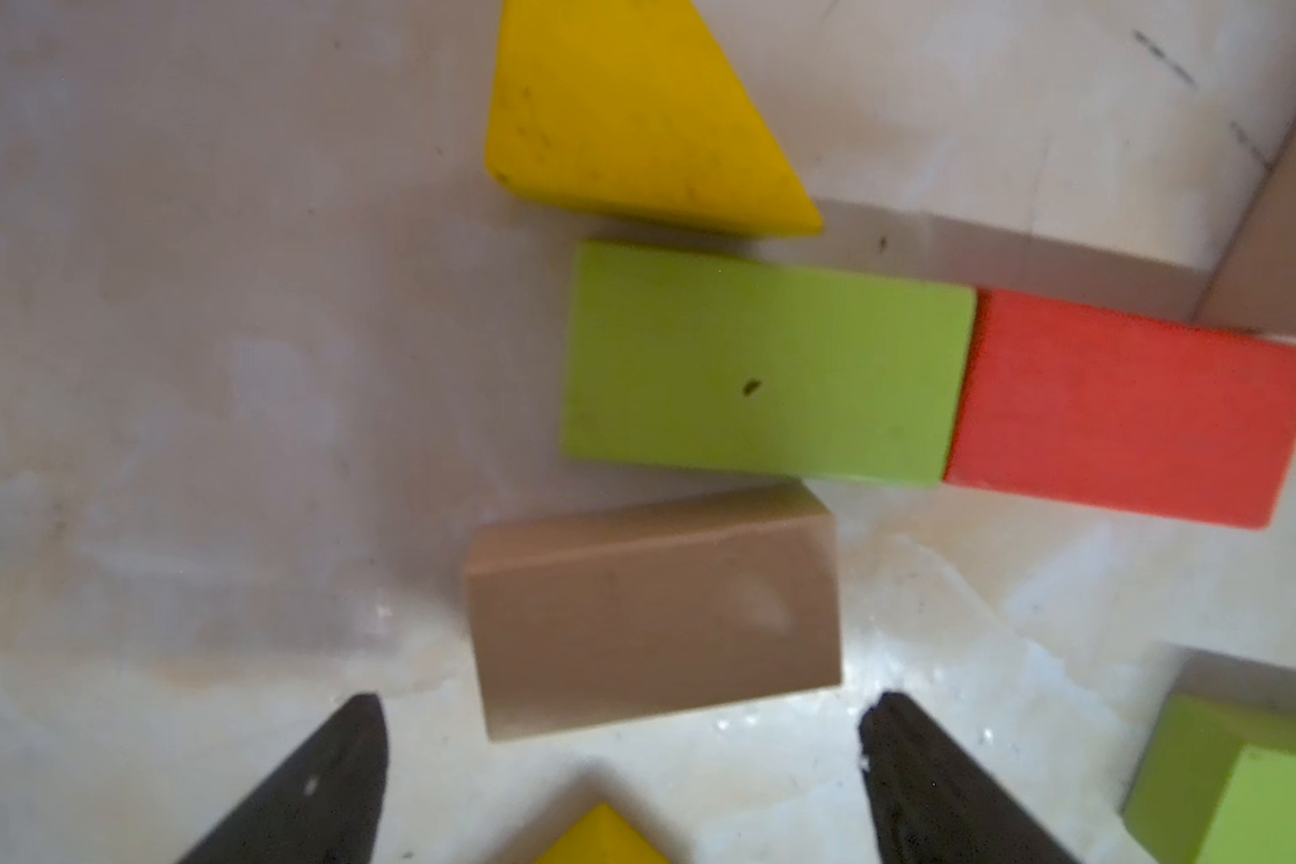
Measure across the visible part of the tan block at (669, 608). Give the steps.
Actual span ≈ 5.9 cm
Opposite edges: (470, 637), (837, 584)
Span in the image = √((837 - 470)² + (637 - 584)²) = 371 px
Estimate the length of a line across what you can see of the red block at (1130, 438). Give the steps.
Actual span ≈ 2.9 cm
Opposite edges: (1117, 510), (1154, 319)
Span in the image = √((1154 - 1117)² + (510 - 319)²) = 195 px
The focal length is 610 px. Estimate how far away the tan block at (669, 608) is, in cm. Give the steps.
Depth = focal length · actual span / span in the image = 610 · 5.9 / 371 = 9.7 cm
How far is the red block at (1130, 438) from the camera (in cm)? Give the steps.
Depth = focal length · actual span / span in the image = 610 · 2.9 / 195 = 9.1 cm
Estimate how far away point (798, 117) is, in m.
0.099
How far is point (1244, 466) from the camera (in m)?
0.099
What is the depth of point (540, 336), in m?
0.102
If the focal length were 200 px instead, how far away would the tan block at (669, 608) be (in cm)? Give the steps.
Depth = focal length · actual span / span in the image = 200 · 5.9 / 371 = 3.2 cm
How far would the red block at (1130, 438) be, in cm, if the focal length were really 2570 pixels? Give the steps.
Depth = focal length · actual span / span in the image = 2570 · 2.9 / 195 = 38.2 cm
